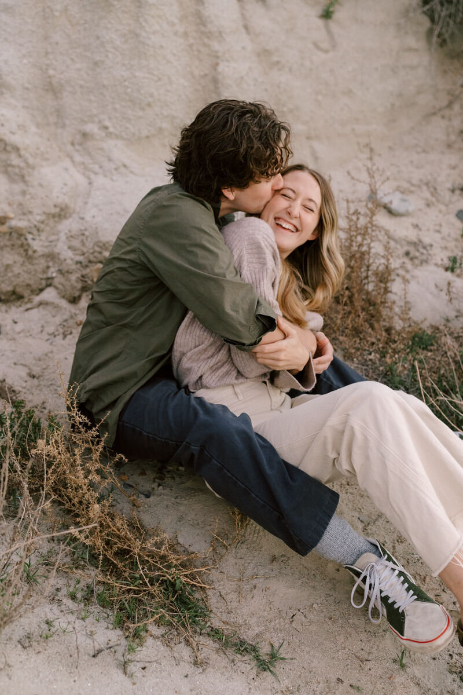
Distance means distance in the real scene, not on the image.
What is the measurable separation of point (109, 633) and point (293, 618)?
2.44ft

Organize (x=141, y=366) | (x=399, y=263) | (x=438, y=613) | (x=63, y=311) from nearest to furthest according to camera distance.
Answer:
(x=438, y=613)
(x=141, y=366)
(x=63, y=311)
(x=399, y=263)

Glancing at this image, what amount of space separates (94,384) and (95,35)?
2.91 metres

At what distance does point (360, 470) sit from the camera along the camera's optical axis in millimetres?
2121

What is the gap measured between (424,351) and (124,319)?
2.16m

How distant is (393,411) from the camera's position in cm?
210

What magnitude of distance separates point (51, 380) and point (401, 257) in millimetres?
2696

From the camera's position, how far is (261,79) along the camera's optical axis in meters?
4.53

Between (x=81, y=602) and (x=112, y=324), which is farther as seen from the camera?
(x=112, y=324)

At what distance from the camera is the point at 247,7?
14.9 feet

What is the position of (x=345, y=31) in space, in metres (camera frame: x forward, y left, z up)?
(4.79, -0.94, 2.62)

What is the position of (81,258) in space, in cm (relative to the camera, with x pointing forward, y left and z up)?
(375, 97, 58)

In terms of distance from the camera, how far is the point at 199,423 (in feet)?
7.42

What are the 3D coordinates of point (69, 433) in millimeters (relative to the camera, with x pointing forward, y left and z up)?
(2398, 675, -357)

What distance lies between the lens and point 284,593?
2385mm

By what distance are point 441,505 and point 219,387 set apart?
39.8 inches

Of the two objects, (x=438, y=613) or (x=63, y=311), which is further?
(x=63, y=311)

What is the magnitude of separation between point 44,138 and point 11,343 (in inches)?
60.4

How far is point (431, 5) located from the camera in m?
4.79

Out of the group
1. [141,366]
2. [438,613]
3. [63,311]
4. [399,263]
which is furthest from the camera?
[399,263]

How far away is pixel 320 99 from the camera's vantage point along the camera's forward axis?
186 inches

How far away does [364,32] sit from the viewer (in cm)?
484
